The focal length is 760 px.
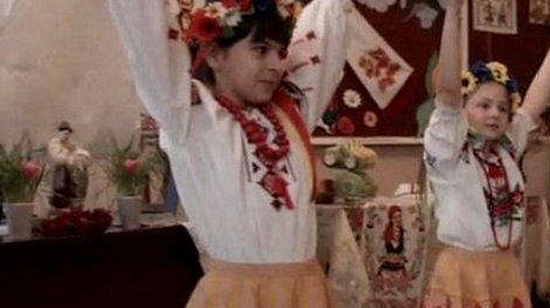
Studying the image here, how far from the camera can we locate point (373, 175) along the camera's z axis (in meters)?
3.86

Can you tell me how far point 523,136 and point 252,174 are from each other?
1.04m

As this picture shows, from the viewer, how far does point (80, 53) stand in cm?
231

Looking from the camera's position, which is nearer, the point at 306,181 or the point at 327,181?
the point at 306,181

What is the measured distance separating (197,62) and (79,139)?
89 cm

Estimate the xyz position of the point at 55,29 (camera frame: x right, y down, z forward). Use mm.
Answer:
(-617, -353, 2258)

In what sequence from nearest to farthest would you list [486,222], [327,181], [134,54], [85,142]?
[134,54]
[486,222]
[85,142]
[327,181]

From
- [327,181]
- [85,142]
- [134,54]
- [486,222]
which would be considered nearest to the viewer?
[134,54]

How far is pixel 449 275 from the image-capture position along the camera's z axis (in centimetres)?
197

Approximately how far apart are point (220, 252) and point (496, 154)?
0.91 metres

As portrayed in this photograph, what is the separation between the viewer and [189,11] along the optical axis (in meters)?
2.49

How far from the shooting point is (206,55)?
4.96ft

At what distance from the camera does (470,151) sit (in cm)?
198

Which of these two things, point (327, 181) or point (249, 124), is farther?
point (327, 181)

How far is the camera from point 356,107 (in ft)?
12.4

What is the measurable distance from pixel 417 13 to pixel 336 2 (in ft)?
8.47

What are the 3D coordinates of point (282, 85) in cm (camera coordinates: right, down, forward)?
(2, -14, 156)

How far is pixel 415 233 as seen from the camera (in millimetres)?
3117

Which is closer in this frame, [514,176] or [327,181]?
[514,176]

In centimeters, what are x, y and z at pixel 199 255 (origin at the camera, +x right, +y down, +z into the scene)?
(-23, 32, 242)

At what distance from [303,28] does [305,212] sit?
390 mm

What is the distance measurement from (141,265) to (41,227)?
327mm

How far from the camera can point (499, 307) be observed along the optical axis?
1.94 meters
